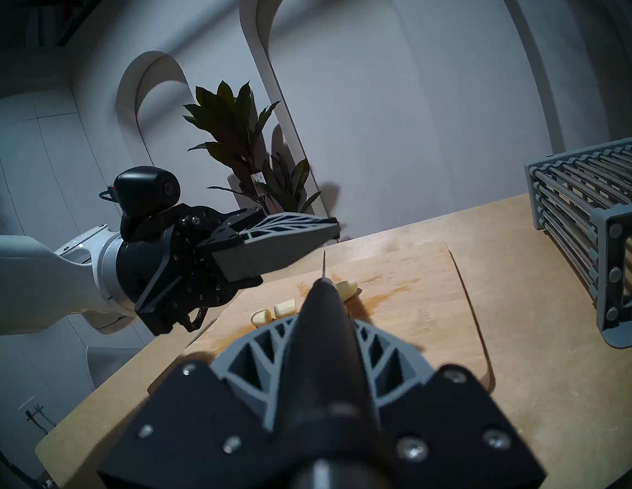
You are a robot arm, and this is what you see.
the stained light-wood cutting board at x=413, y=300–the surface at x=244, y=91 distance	1.35 meters
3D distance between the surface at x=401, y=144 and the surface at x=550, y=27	1.06 meters
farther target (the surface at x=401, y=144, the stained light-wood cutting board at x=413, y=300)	the surface at x=401, y=144
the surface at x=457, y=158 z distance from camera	1.27 meters
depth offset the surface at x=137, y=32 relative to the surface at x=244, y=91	0.32 meters
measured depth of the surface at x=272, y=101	1.48 meters
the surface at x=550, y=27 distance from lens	1.00 meters
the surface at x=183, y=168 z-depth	2.06 meters
